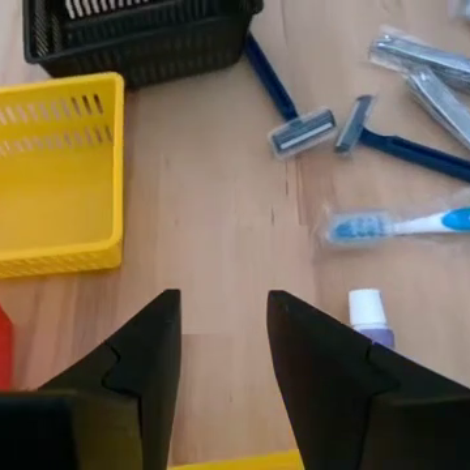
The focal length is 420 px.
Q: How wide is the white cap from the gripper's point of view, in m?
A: 0.016 m.
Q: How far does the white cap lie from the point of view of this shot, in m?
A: 0.213 m.
